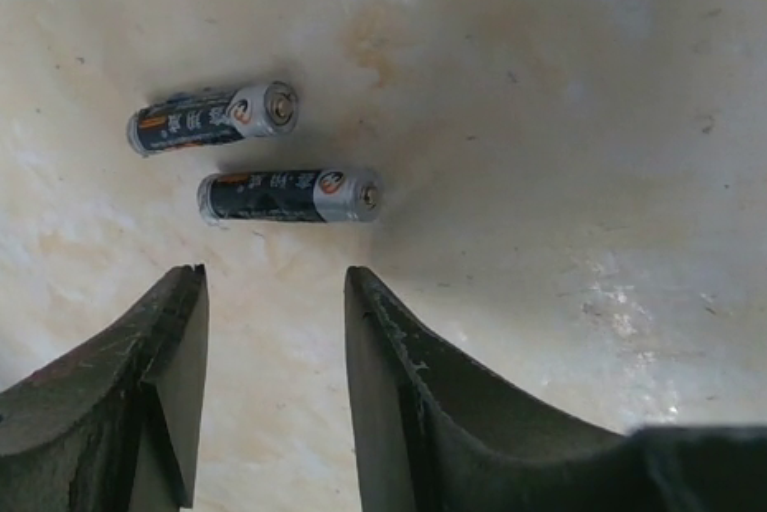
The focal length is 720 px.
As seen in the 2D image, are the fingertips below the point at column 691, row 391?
no
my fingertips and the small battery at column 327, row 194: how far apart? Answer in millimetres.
26 millimetres
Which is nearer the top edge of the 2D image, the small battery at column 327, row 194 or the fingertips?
the small battery at column 327, row 194
